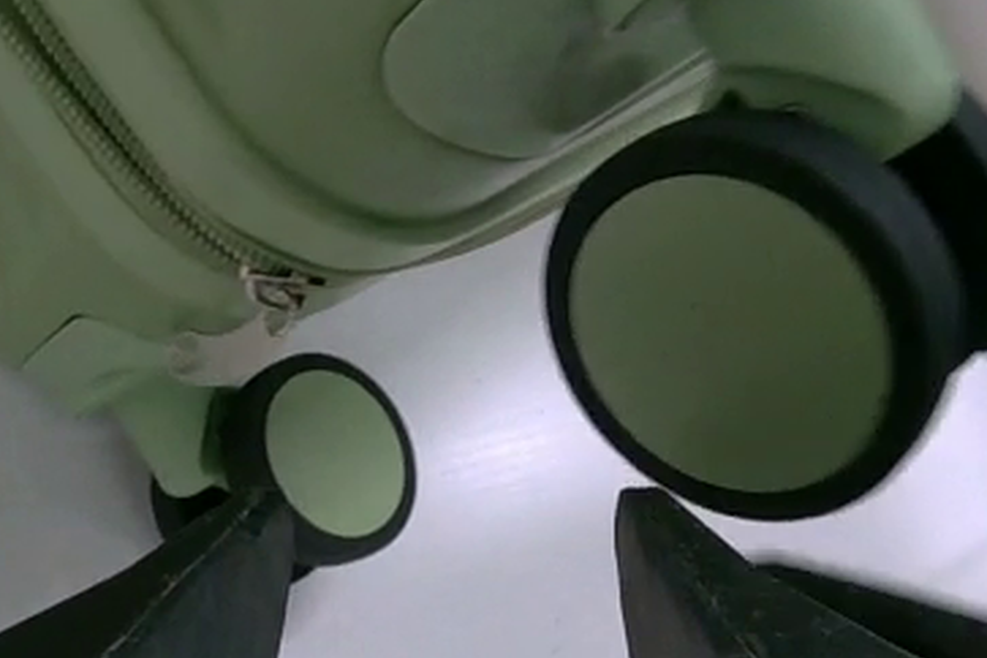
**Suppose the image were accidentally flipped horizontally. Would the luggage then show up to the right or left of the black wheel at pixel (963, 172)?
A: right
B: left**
A

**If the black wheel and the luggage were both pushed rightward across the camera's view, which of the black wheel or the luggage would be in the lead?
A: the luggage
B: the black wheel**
B

